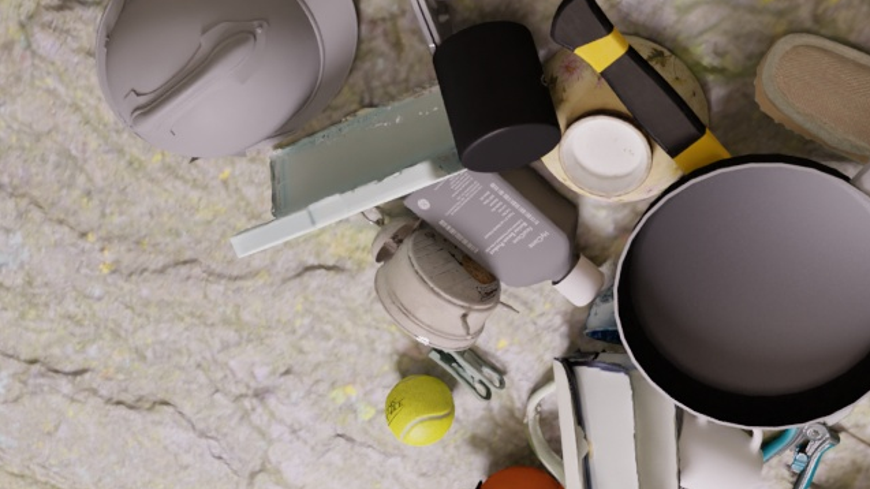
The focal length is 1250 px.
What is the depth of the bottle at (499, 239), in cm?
103.8
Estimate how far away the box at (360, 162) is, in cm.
99.7
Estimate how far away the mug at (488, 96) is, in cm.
95.1
